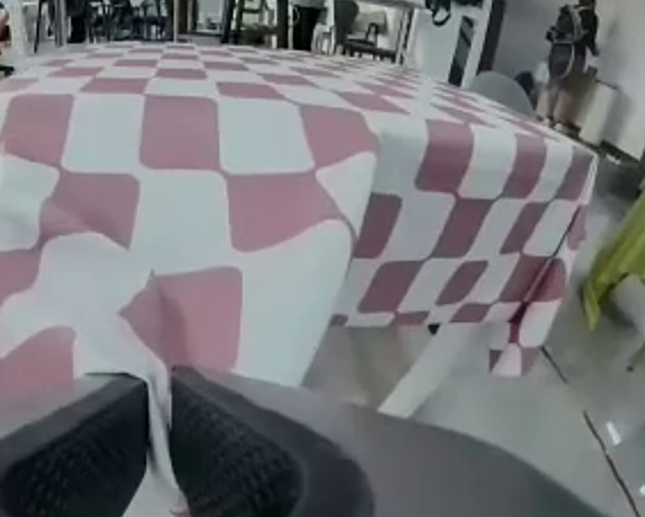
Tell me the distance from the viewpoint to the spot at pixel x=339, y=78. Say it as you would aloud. twenty inches
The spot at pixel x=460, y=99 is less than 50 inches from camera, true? yes
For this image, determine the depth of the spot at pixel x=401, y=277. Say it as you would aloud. nineteen inches
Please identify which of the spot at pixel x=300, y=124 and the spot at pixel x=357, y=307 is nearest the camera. the spot at pixel x=300, y=124
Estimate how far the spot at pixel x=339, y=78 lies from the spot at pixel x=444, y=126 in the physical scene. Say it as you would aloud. eight inches
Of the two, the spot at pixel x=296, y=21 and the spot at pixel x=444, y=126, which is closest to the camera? the spot at pixel x=444, y=126
